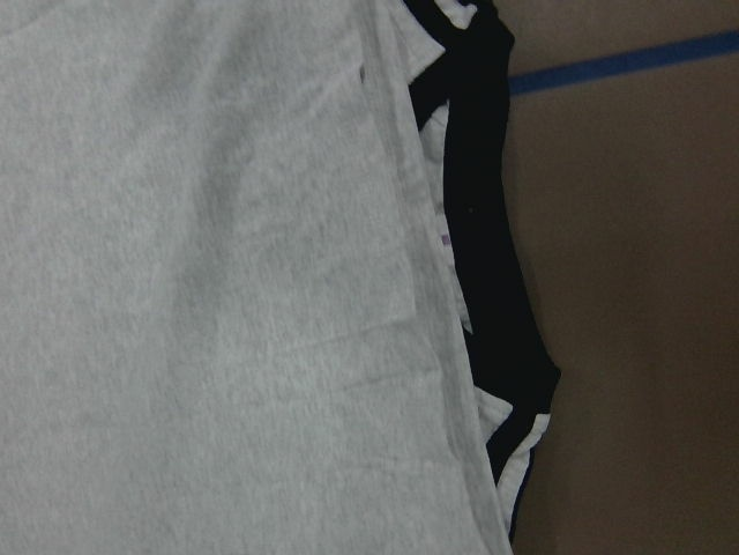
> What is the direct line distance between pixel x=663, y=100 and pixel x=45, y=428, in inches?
14.3 inches.
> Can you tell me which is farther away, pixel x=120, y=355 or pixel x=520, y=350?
Pixel x=120, y=355.
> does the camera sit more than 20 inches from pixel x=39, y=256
No.
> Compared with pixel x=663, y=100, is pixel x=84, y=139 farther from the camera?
Yes.
